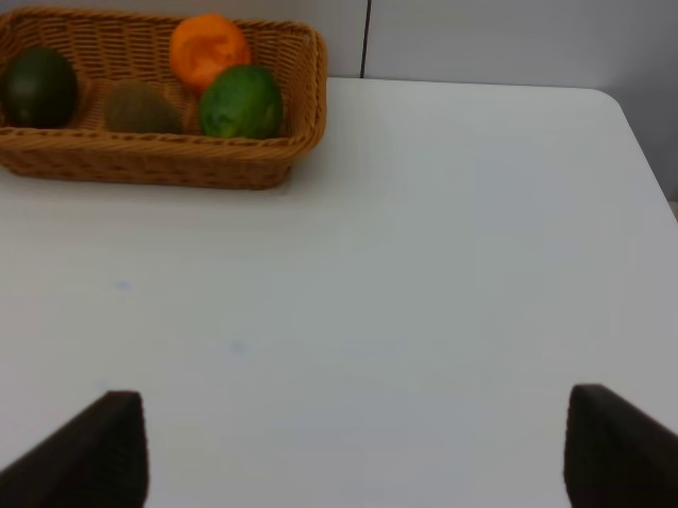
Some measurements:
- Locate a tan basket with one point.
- (x=160, y=164)
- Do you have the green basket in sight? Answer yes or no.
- No.
